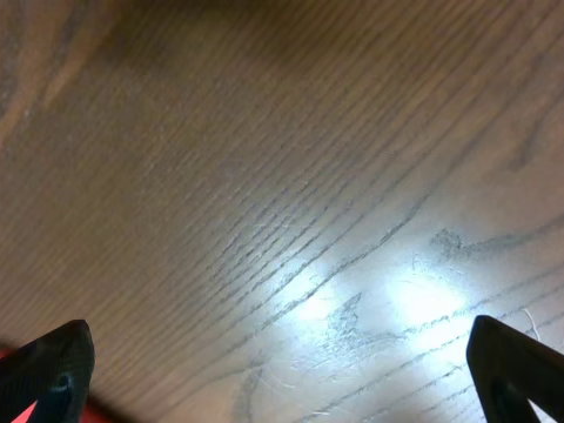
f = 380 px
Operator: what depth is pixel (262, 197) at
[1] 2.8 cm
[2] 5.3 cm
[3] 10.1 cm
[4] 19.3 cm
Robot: 4
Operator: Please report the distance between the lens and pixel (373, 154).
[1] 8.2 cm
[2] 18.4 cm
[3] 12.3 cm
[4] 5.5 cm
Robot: 2
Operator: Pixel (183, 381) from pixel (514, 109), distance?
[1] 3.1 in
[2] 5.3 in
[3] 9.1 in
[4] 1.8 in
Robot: 3
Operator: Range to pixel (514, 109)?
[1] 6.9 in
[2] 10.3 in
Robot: 1
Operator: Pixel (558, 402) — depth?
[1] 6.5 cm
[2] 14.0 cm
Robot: 1
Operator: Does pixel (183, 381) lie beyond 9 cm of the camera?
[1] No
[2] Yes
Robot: 2
